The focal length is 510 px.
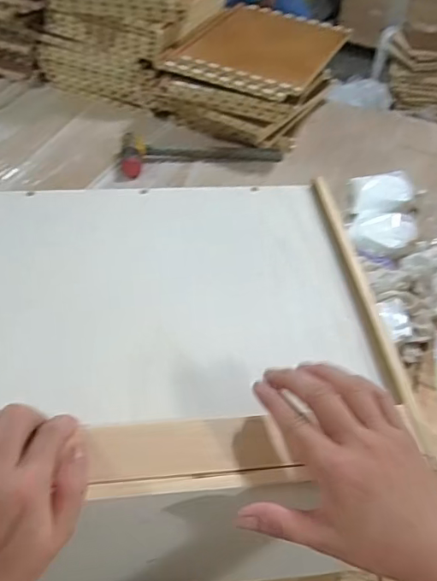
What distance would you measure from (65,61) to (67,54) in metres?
0.016

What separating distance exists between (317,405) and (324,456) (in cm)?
3.2

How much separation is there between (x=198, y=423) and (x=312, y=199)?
0.958 ft

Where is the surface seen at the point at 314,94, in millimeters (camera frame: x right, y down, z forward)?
(221, -451, 1236)

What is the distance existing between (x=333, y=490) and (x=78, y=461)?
0.155 meters

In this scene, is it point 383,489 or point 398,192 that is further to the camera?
point 398,192

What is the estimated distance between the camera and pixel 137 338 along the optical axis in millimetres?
419

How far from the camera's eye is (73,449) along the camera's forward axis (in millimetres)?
306

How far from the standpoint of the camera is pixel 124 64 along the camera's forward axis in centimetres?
112.8

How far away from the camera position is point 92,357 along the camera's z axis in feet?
1.322

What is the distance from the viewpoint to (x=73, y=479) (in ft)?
0.982

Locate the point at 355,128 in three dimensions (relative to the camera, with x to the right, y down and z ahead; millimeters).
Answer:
(296, -348, 1150)

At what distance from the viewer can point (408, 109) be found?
2.606m

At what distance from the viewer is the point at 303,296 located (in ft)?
1.521

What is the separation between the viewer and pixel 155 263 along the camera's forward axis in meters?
0.478

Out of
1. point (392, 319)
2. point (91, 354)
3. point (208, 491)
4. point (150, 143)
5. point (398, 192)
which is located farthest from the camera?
point (150, 143)

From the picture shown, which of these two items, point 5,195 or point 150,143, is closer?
point 5,195

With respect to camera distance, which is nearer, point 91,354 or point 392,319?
point 91,354

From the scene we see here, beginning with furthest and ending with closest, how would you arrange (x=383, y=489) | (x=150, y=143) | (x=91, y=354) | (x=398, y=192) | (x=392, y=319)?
(x=150, y=143), (x=398, y=192), (x=392, y=319), (x=91, y=354), (x=383, y=489)

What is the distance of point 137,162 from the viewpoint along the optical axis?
100.9 centimetres

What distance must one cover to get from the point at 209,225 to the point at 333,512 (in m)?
0.310

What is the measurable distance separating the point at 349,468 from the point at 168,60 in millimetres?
958

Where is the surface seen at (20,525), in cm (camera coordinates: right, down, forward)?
(-11.4, 13.5, 27.9)
